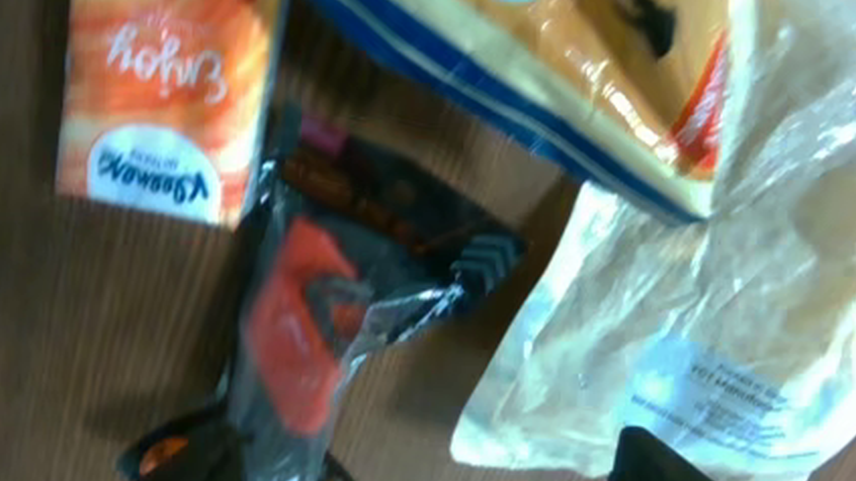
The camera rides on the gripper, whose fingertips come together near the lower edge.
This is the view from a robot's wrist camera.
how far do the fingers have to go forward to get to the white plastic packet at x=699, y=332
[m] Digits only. 0.109
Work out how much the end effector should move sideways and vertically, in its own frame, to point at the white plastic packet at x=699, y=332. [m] right: 0.089, down: 0.053
